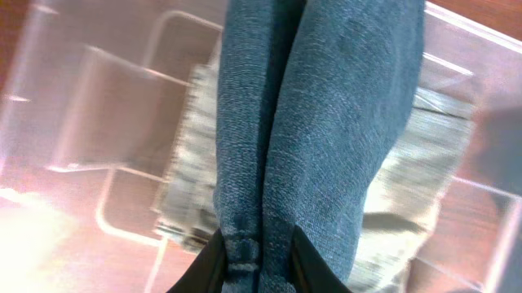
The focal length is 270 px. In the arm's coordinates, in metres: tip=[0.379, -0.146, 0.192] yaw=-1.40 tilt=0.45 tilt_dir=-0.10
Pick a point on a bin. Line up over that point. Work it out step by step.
Bin: pixel (122, 187)
Going straight down, the gripper lands at: (260, 240)
Offset right in the picture ≈ -0.126 m
Offset up in the picture ≈ -0.015 m, ignoring height (the point only appears above the landing spot because of the viewpoint)
Picture right, in the arm's axes = (cos(yaw), sin(yaw)) = (cos(-1.40), sin(-1.40)) = (0.170, -0.985)
Picture up, in the arm's axes = (-sin(yaw), cos(yaw)) = (0.985, 0.170)
Move = offset right · picture right + offset up · picture up = -0.126 · (0.170, -0.985) + (-0.015) · (0.985, 0.170) = (-0.036, 0.122) m
New position = tip + move = (0.379, -0.146) + (-0.036, 0.122) = (0.343, -0.024) m
Distance to move = √((-0.036)² + 0.122²) = 0.127 m
Lined up to begin with (within 0.02 m)? 0.127 ≥ 0.02, so no
